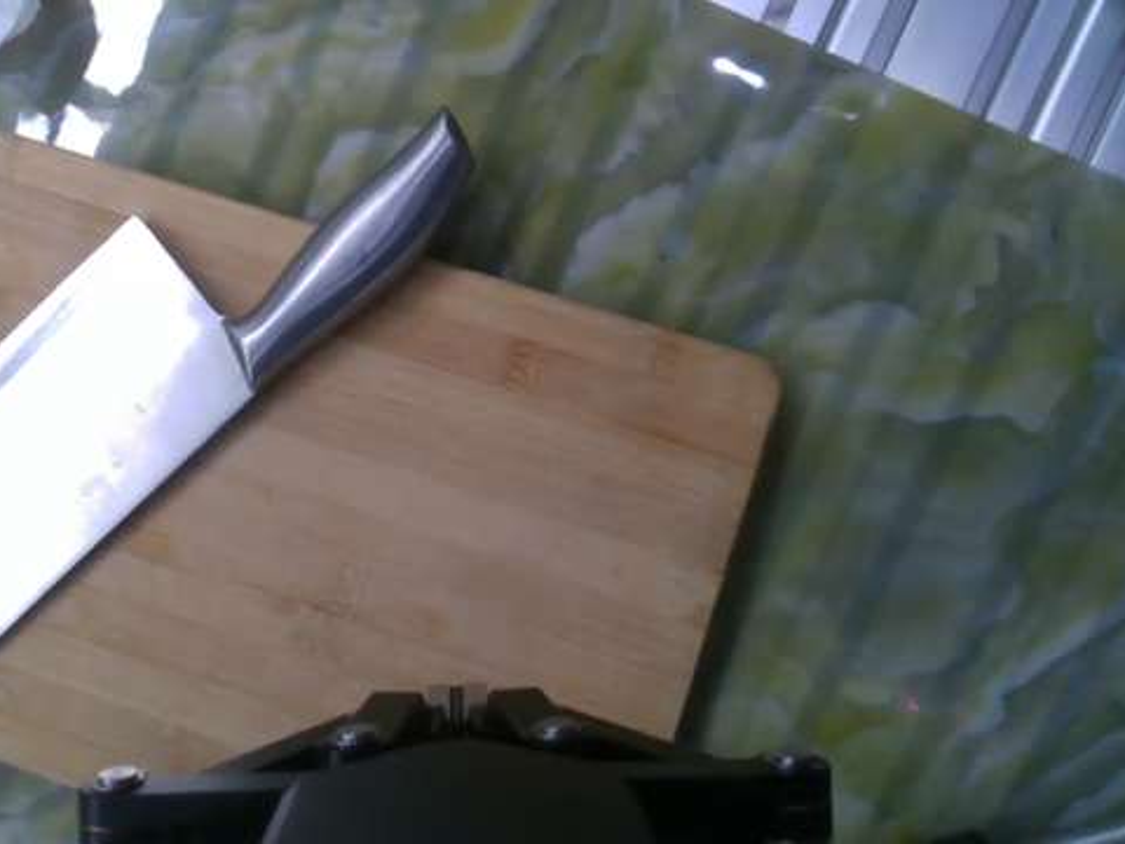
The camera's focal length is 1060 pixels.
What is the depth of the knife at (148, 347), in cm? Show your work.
Actual size ~ 8.4 cm
Edge pixels: (77, 268), (222, 428)
Size in pixels = sqrt((222 - 77)**2 + (428 - 268)**2) = 216 px
Depth = focal length * actual size / size in pixels = 1060 * 8.4 / 216 = 41.2 cm
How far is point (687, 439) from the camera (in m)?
0.39
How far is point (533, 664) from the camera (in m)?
0.40
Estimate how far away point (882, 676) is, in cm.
39.5
